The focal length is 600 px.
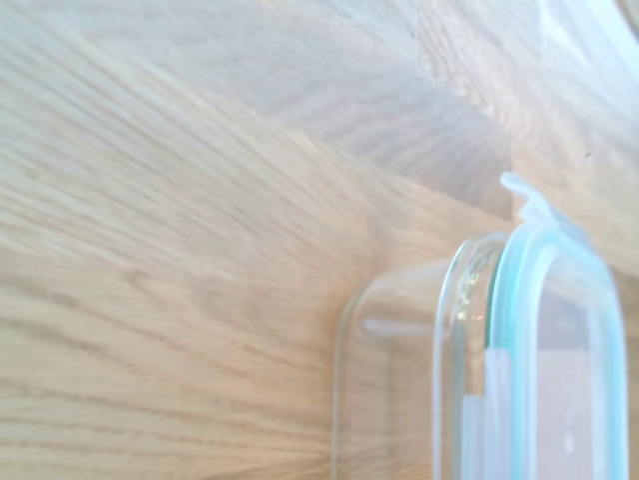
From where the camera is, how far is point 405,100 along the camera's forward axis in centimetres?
25.1

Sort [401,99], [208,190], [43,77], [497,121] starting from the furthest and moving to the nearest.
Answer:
1. [497,121]
2. [401,99]
3. [208,190]
4. [43,77]

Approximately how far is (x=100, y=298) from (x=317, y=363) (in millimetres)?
79

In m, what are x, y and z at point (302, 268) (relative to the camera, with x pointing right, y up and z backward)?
(-0.008, -0.008, -0.191)

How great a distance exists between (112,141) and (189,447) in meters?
0.078

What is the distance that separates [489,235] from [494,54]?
104 millimetres

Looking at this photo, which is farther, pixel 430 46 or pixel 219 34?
pixel 430 46

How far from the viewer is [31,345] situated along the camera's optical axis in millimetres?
124

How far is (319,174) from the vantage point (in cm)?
20.2

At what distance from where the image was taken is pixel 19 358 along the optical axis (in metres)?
0.122

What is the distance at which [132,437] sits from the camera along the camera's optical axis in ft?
0.461

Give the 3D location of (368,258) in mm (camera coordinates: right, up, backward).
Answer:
(15, -6, -221)

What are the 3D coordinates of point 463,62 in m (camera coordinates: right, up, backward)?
(0.067, 0.090, -0.299)

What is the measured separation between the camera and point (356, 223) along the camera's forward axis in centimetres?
21.7

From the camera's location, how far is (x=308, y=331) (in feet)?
0.627

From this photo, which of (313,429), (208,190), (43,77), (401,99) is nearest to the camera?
(43,77)

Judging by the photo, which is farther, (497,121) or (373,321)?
(497,121)

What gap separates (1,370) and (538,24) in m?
0.380

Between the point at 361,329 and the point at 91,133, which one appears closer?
the point at 91,133

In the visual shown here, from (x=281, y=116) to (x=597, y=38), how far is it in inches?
16.69

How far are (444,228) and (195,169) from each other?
140 millimetres

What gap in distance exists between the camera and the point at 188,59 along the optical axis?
161mm

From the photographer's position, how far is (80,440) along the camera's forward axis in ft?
0.430
